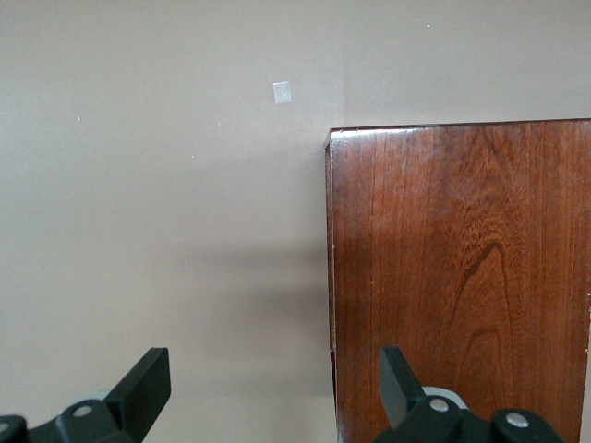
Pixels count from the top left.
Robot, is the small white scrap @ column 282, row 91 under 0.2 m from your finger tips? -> nope
